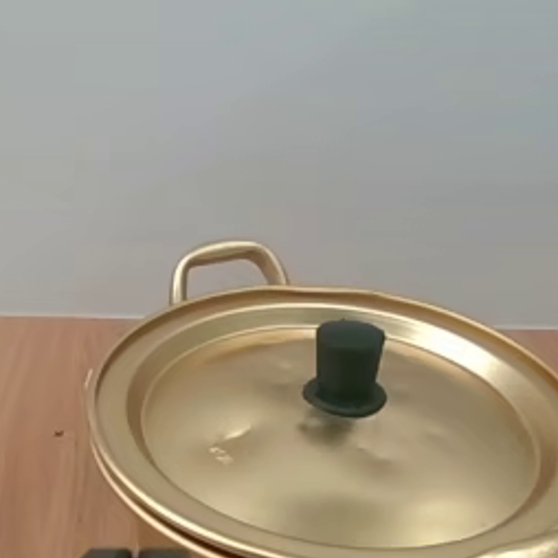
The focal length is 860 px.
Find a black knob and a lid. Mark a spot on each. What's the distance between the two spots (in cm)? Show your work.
Black knob: at (343, 387), depth ≈ 27.6 cm
Lid: at (319, 431), depth ≈ 27.0 cm
Gap in the image plane ≈ 1.6 cm
Depth gap = 27.6 - 27.0 = 0.6 cm
Distance = √(gap in the image plane² + depth gap²) = √(1.6² + 0.6²) = 1.7 cm
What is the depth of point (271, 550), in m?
0.227
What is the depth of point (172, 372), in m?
0.312
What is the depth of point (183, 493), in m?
0.250
